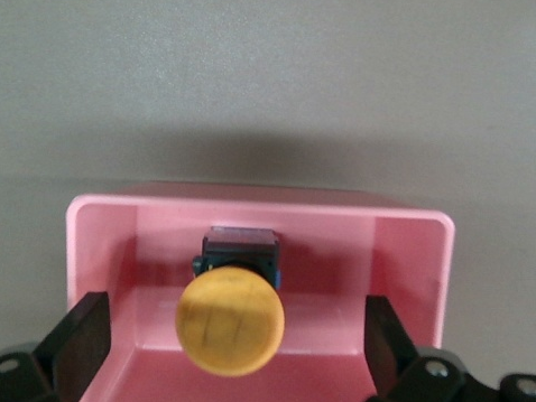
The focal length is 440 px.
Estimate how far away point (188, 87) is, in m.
0.221
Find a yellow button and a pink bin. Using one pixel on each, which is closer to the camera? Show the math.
Yellow button: pixel (230, 311), depth ~ 14.8 cm
Pink bin: pixel (352, 244), depth ~ 23.3 cm
Comparison: 14.8 < 23.3
Answer: yellow button
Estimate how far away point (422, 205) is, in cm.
23.6
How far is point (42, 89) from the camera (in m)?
0.217
